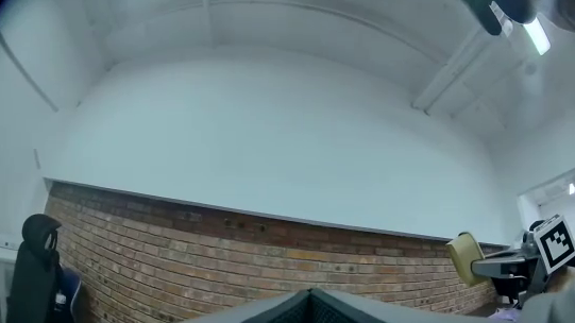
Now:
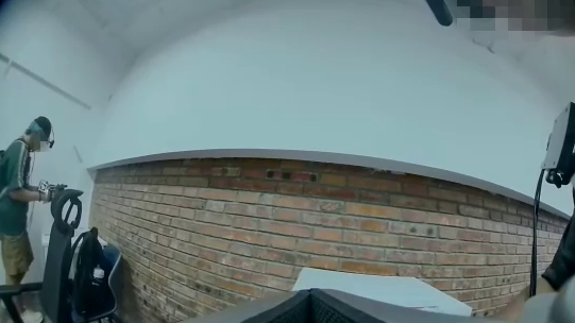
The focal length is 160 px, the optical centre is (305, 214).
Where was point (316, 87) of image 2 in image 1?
[269, 158]
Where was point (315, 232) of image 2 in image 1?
[262, 271]
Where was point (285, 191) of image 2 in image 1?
[239, 238]
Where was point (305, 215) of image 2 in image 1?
[255, 258]
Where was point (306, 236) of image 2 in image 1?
[256, 274]
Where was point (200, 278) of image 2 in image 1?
[164, 309]
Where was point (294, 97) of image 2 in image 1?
[252, 164]
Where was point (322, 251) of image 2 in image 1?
[268, 286]
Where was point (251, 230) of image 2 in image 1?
[210, 269]
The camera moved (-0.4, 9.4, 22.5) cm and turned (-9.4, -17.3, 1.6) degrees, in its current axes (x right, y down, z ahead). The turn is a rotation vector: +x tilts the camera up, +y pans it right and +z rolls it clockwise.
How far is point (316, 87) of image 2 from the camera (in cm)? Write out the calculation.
In image 1: (269, 158)
Lens distortion: too large to triangulate
Estimated depth ≈ 57.4 cm
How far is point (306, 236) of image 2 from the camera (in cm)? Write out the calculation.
In image 1: (256, 274)
Lens distortion: small
With the camera's turn undone = (256, 274) rotated by (9.4, 17.3, -1.6) degrees = (308, 244)
Disparity in y = 244 - 236 = 8 px, too small to triangulate
Estimated depth ≈ 66.4 cm
